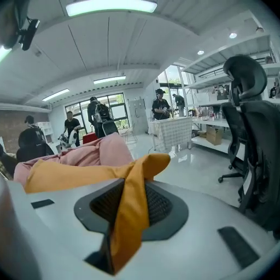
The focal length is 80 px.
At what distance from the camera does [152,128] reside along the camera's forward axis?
1.880 metres

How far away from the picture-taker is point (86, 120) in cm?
407.3

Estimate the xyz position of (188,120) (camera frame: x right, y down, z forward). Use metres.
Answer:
(1.066, -0.409, 1.661)

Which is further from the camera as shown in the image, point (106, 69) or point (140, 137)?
point (140, 137)

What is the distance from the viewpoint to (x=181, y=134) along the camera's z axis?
66.12 inches

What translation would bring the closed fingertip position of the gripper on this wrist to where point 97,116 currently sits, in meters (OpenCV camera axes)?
(-0.791, -0.501, 1.294)

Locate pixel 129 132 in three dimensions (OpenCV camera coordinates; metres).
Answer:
(-0.605, -0.421, 4.637)

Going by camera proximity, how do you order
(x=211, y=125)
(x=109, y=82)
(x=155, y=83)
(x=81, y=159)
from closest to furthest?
(x=81, y=159)
(x=211, y=125)
(x=109, y=82)
(x=155, y=83)

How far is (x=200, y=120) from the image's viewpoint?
5.317ft

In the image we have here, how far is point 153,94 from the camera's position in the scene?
182.25 inches

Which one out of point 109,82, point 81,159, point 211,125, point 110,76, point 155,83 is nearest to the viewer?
point 81,159

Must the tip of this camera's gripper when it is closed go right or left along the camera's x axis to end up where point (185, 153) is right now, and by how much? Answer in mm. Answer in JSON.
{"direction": "right", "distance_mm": 1042}

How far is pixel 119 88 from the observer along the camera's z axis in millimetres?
4049

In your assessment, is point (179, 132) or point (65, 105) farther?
point (65, 105)

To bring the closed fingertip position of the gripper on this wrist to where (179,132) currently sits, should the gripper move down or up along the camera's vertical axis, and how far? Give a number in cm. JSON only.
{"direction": "up", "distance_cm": 20.4}

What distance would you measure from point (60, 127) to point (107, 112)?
423.0 centimetres

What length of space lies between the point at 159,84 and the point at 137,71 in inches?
90.39

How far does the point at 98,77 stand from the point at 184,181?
4253mm

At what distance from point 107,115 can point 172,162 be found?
5.188ft

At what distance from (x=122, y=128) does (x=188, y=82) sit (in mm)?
6768

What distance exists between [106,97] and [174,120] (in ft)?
13.700

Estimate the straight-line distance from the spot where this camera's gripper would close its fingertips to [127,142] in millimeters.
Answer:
3477

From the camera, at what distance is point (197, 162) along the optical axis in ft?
4.512

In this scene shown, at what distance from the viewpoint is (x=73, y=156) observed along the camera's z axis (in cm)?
30.8

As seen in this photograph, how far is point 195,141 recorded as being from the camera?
180.1 centimetres

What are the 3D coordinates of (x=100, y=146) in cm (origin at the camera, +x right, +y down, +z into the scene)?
(-19.5, 3.4, 38.0)

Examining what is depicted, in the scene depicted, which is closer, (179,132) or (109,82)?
(179,132)
